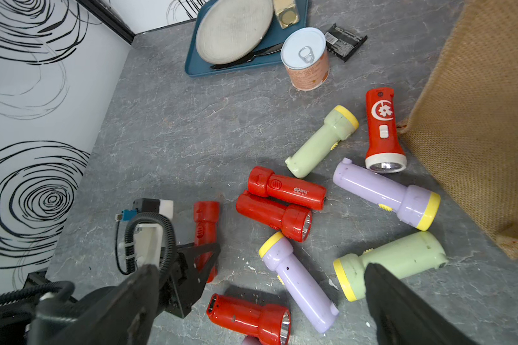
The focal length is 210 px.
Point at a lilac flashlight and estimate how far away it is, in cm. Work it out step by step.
Pixel: (297, 283)
Opposite edges: (288, 291), (310, 275)
Span in the image = sqrt((310 - 288)^2 + (291 - 275)^2) = 27 px
Real span ≈ 3.6 cm
Distance = focal length * real span / span in the image = 210 * 3.6 / 27 = 28.0 cm
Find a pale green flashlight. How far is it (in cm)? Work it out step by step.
Pixel: (400, 257)
Opposite edges: (339, 282), (439, 242)
Span in the image = sqrt((439 - 339)^2 + (282 - 242)^2) = 108 px
Real span ≈ 11.9 cm
Distance = focal length * real span / span in the image = 210 * 11.9 / 108 = 23.1 cm
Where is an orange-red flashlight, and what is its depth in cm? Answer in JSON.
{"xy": [383, 132], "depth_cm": 29.0}
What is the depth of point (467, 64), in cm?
16.4
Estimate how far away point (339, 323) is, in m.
0.281
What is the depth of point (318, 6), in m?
0.445
